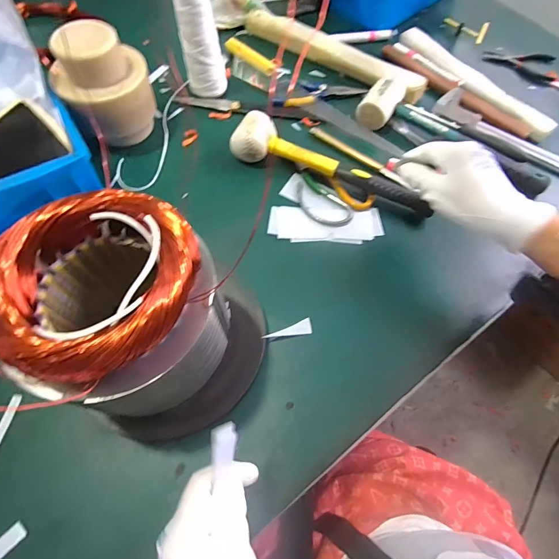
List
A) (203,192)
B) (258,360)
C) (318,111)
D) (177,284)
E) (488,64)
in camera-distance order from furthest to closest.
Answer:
1. (488,64)
2. (318,111)
3. (203,192)
4. (258,360)
5. (177,284)

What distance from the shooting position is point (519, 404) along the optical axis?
43.95 inches

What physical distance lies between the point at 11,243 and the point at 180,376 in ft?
0.49

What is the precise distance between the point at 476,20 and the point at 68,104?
2.561 ft

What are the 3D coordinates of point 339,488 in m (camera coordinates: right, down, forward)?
(0.080, 0.273, 0.457)

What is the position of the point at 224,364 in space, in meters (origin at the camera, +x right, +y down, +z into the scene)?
(-0.055, 0.088, 0.371)

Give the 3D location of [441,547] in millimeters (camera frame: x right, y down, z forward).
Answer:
(170, 280, 361)

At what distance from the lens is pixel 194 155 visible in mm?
520

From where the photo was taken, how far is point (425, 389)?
1.09 meters

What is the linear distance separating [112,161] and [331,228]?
31.7 cm

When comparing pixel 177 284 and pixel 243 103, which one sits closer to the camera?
pixel 177 284

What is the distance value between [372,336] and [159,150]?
0.39 m

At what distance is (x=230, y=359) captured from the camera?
373 mm

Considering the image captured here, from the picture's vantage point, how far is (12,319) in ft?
0.75

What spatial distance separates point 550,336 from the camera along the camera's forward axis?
1019 millimetres

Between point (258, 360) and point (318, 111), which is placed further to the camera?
point (318, 111)

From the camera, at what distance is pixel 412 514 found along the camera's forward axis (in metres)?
0.42

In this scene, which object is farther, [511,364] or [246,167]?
[511,364]

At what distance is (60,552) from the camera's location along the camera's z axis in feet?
1.03

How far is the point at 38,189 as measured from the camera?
411 mm

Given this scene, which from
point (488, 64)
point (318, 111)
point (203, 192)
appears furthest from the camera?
point (488, 64)

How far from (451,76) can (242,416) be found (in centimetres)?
61.7

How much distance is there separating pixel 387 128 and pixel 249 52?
265 millimetres
